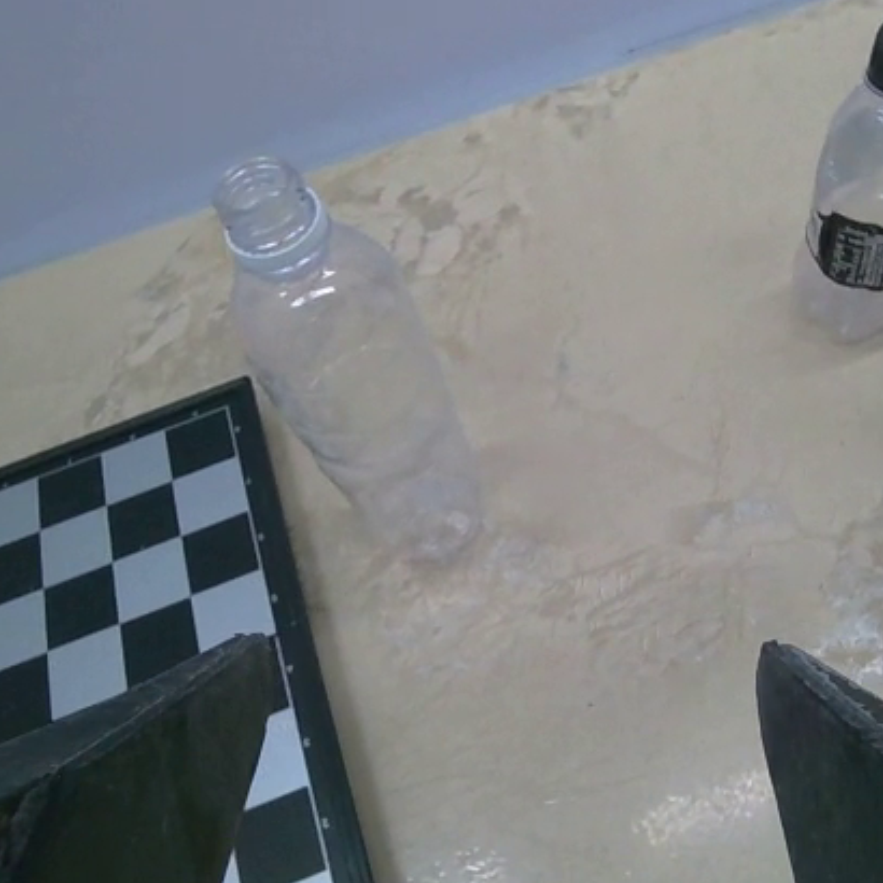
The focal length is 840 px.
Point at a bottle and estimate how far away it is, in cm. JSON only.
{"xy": [321, 311], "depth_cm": 27.3}
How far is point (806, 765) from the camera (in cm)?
12.1
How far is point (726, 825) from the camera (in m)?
0.338
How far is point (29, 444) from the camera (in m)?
0.482
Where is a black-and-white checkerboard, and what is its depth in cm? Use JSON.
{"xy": [24, 595], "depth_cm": 40.7}
